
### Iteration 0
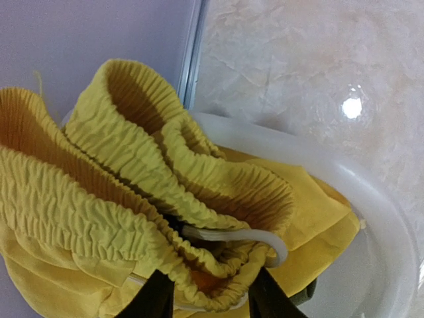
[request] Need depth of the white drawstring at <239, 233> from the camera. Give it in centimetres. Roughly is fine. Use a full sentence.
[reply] The white drawstring at <239, 233> sits 8 cm from the camera.
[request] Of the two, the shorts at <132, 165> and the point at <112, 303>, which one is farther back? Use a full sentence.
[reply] Comparing the shorts at <132, 165> with the point at <112, 303>, the object at greater depth is the point at <112, 303>.
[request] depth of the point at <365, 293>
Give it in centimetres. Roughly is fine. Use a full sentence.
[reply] The point at <365, 293> lies at roughly 20 cm from the camera.
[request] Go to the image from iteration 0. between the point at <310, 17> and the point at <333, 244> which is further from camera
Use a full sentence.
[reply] When the point at <310, 17> and the point at <333, 244> are compared by camera distance, the farther is the point at <310, 17>.

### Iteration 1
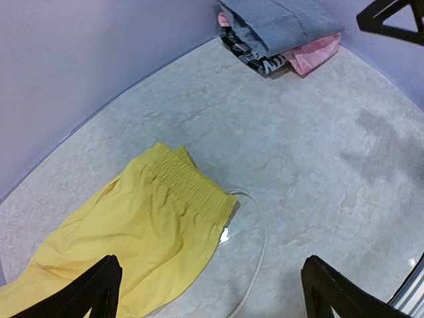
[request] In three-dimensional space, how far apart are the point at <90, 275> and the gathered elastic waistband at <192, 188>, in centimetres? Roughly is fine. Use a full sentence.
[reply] Taking depth into account, the point at <90, 275> and the gathered elastic waistband at <192, 188> are 27 cm apart.
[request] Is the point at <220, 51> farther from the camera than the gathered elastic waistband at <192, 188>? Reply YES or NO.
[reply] YES
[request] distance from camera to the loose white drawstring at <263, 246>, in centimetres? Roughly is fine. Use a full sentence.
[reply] The range from the camera to the loose white drawstring at <263, 246> is 33 cm.
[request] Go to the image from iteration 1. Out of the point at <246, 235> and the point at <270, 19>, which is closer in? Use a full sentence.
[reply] Measured from the camera, the closer of the point at <246, 235> and the point at <270, 19> is the point at <246, 235>.
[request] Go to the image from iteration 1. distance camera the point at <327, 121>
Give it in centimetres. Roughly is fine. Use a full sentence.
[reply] In camera coordinates, the point at <327, 121> has a depth of 40 cm.
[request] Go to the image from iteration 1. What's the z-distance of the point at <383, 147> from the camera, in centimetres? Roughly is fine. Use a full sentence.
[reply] The depth of the point at <383, 147> is 36 cm.
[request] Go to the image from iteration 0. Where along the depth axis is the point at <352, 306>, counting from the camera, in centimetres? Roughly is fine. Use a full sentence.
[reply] The camera's distance to the point at <352, 306> comes out to 21 cm.
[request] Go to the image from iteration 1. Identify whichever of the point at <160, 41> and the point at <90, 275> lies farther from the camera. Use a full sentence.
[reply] Of the point at <160, 41> and the point at <90, 275>, the one sitting further away is the point at <160, 41>.
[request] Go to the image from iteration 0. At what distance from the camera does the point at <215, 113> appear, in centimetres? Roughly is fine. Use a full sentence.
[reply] Relative to the camera, the point at <215, 113> sits at a depth of 26 cm.
